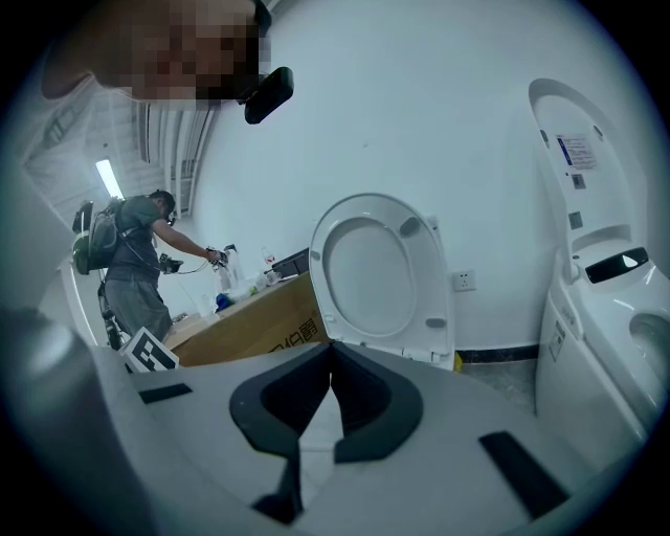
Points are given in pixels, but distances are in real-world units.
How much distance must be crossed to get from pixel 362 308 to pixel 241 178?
4.538 feet

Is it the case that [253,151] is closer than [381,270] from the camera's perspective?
No

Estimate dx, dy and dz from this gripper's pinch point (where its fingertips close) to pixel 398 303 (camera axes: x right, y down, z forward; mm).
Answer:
(148, 28, 232)

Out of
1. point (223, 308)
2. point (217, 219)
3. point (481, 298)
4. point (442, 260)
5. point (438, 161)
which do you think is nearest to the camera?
point (442, 260)

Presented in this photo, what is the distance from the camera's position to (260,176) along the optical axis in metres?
0.94

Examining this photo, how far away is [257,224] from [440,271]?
123.7 centimetres

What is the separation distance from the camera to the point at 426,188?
1.534 feet

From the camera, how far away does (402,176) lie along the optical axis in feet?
1.63

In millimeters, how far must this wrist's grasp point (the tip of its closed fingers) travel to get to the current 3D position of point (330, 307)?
368

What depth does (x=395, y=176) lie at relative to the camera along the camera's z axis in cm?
51.1

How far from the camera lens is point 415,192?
0.49 meters

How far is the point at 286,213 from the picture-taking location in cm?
89.9

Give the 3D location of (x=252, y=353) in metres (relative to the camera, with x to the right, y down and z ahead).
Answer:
(-0.285, 0.296, 0.466)

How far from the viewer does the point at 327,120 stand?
56.0 centimetres

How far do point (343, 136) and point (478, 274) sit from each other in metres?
0.76

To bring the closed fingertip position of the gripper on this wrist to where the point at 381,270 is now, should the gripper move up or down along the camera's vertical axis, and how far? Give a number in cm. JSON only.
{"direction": "up", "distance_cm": 4.5}

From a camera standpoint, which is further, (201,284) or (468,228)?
(201,284)

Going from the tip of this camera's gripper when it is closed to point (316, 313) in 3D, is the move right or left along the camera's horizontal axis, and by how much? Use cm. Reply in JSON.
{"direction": "left", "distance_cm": 8.2}

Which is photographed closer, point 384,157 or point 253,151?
point 384,157

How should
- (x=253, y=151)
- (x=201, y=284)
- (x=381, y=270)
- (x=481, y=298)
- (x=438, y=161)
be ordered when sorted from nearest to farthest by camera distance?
1. (x=381, y=270)
2. (x=438, y=161)
3. (x=481, y=298)
4. (x=253, y=151)
5. (x=201, y=284)

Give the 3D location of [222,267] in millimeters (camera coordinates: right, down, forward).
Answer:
(-965, 3, 1176)

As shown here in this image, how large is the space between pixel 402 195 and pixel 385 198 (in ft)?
0.96

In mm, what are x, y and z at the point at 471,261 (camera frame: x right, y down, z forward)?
(477, -21, 456)

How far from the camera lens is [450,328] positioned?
0.27m

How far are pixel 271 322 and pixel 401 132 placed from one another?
33.01 inches

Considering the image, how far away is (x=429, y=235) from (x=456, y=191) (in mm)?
332

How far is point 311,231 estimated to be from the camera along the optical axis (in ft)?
2.72
